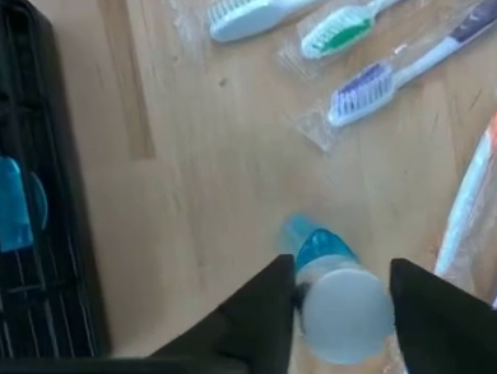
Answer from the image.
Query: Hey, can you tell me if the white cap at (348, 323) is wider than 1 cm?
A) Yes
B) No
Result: A
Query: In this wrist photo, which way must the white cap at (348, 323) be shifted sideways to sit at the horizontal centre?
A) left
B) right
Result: A
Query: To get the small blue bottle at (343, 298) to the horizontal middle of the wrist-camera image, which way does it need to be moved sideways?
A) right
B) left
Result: B
